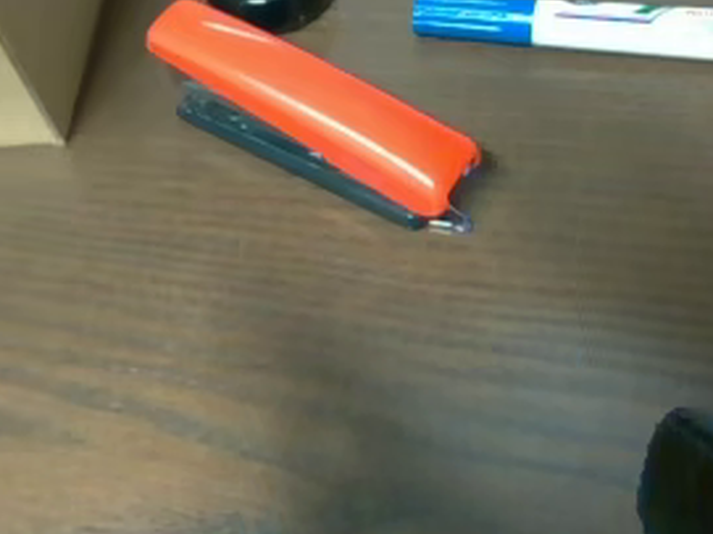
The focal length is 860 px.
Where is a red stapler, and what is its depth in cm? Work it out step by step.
Pixel: (272, 101)
Edges: (149, 37), (455, 190)
Size in the image = sqrt((455 - 149)**2 + (190 - 37)**2) = 342 px
Actual size ~ 10.0 cm
Distance from the camera = focal length * actual size / size in the image = 860 * 10.0 / 342 = 25.1 cm
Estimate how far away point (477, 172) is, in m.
0.251
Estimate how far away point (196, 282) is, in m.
0.247
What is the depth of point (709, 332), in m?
0.209
